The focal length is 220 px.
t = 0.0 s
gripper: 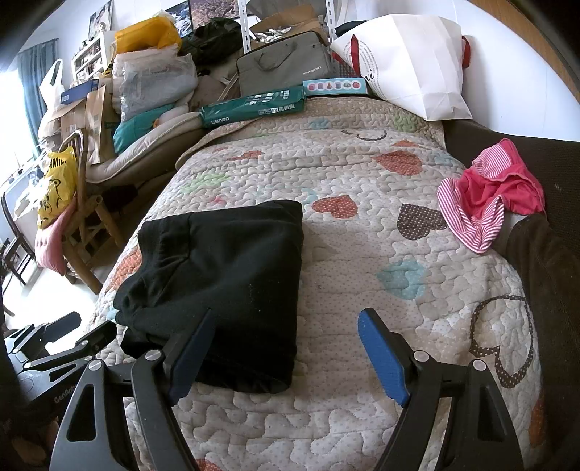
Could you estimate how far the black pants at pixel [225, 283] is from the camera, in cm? The camera is 15.9 cm from the black pants at pixel [225, 283].
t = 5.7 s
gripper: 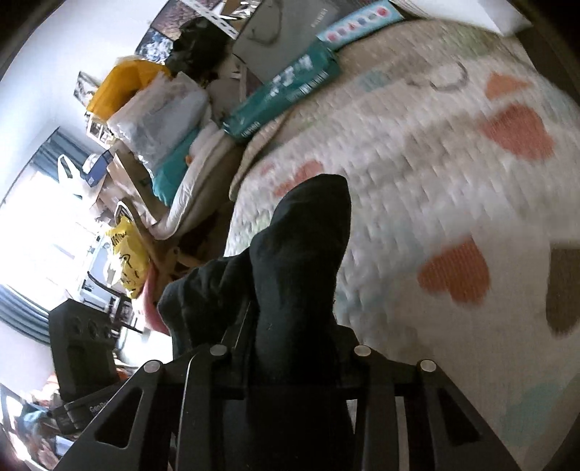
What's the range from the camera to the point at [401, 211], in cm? That's 19.9 cm.
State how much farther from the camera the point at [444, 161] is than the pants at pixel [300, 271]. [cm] 9.0 cm farther.
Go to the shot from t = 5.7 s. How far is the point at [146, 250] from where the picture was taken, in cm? Around 78.5 cm.
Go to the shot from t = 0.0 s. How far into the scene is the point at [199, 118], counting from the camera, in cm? About 57.5 cm from the camera.
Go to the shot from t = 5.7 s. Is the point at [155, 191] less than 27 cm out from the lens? No.
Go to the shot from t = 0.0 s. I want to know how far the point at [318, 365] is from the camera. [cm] 15.6 cm, roughly.
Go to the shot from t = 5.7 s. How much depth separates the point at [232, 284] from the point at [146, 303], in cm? Around 57.5 cm deeper.
